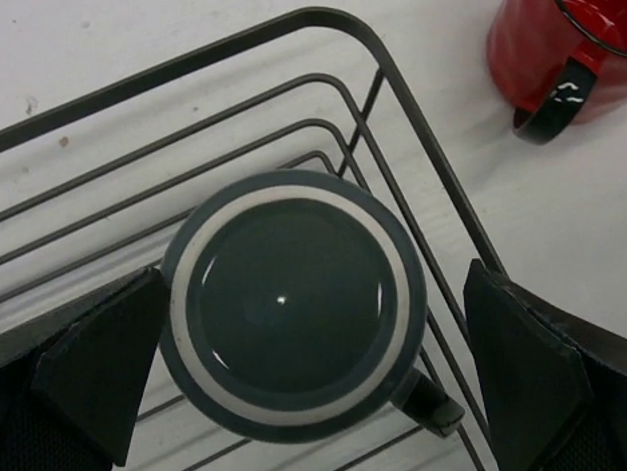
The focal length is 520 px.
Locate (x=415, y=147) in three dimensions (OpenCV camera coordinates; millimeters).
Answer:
(55, -47, 277)

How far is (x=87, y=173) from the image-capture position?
0.910ft

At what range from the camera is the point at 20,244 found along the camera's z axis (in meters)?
0.272

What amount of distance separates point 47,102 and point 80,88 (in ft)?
0.062

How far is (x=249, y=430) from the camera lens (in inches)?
5.96

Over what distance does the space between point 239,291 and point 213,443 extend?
131 mm

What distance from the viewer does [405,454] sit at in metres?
0.252

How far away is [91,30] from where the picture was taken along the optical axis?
29.2 cm

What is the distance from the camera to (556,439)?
0.281ft

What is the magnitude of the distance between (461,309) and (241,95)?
16.3 centimetres

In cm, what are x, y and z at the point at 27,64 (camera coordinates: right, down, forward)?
(-15.6, -9.3, 28.8)

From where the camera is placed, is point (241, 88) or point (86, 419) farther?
point (241, 88)

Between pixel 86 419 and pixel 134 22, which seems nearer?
pixel 86 419

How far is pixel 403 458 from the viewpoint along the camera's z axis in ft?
0.826

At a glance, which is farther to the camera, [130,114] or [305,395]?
[130,114]

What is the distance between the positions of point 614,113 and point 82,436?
0.295 metres

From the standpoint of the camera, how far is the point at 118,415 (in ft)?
0.399

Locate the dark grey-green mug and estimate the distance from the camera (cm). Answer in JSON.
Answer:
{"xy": [290, 307], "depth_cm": 15.6}
